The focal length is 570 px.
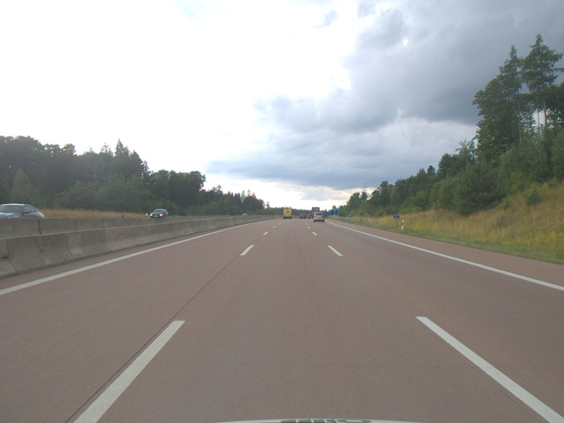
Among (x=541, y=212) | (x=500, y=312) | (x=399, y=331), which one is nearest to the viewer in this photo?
(x=399, y=331)

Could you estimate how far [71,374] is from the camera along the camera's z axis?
537cm

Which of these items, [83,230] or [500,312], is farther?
[83,230]

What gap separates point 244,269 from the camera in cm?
1489

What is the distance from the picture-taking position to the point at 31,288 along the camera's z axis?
35.9ft

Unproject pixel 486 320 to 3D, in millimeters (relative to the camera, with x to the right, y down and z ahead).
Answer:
(2925, 1491, 8064)

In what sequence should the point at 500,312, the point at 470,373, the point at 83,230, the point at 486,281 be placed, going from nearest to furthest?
the point at 470,373 → the point at 500,312 → the point at 486,281 → the point at 83,230

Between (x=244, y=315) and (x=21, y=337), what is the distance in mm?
2982

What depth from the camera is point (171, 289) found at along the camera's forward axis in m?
11.1

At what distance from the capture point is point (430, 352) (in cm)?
623

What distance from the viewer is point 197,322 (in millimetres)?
7838

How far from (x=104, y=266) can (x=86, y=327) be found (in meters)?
8.44

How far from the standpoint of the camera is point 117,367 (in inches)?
219

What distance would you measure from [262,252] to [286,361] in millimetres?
15088

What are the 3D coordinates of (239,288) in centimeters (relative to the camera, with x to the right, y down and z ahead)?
(-83, 145, 1121)

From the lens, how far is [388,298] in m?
10.2

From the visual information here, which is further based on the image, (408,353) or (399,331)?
(399,331)

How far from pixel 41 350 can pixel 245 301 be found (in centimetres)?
398

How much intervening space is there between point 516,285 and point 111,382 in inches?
377

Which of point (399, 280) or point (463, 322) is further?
point (399, 280)

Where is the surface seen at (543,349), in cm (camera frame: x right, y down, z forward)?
(297, 149, 642)

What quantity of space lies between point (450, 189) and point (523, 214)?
18.1 metres

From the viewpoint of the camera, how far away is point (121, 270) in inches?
568
